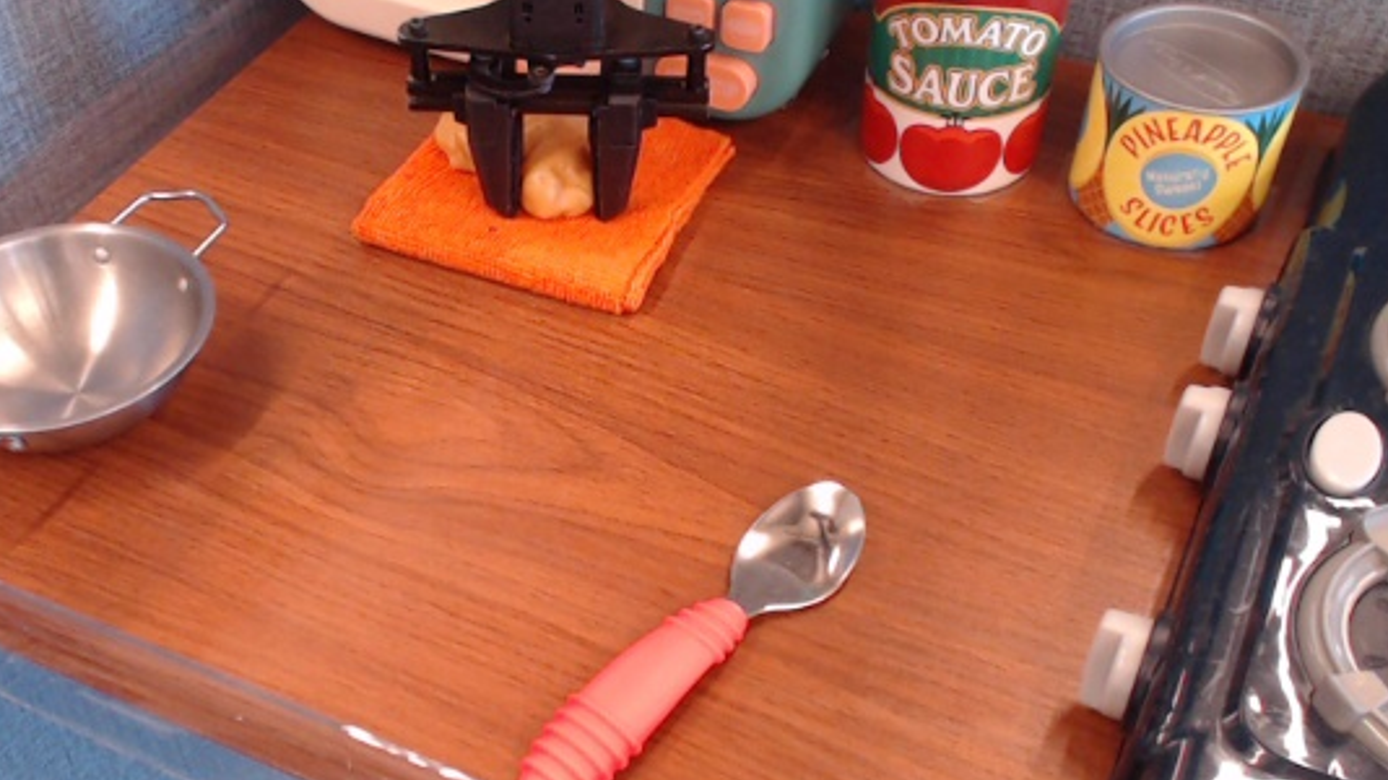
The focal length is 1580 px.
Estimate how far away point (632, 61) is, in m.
0.521
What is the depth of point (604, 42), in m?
0.509
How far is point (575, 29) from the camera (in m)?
0.500
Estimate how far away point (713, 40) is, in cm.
51.0
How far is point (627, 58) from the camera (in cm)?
52.2
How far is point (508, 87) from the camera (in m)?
0.523
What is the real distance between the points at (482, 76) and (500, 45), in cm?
1.6
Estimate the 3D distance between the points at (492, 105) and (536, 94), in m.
0.017
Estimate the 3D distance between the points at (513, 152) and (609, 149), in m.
0.035
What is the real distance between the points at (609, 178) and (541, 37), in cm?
5.6
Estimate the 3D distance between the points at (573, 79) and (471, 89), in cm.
3.5
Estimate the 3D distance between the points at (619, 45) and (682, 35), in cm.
2.1
